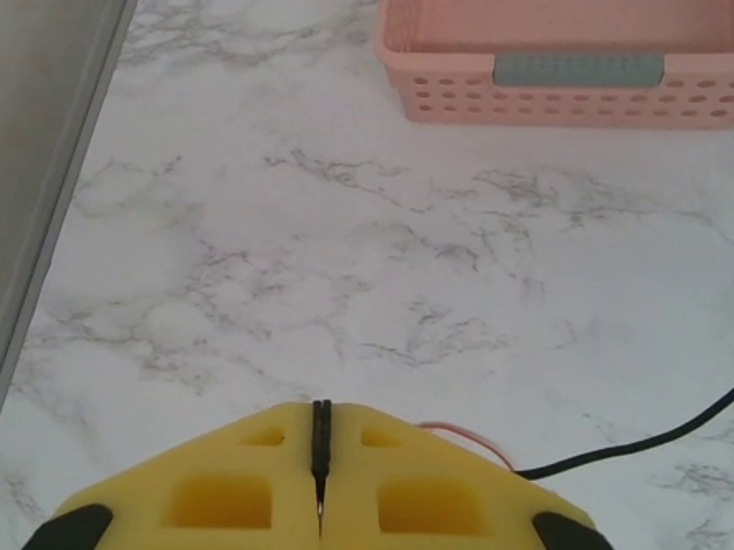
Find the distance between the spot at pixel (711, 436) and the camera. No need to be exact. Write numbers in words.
Thirteen inches
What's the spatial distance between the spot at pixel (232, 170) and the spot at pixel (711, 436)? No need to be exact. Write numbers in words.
Thirteen inches
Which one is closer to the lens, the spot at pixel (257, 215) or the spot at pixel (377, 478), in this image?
The spot at pixel (377, 478)
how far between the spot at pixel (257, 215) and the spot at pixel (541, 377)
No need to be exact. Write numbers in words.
Eight inches
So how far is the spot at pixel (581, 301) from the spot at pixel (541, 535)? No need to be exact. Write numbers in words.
Thirteen inches
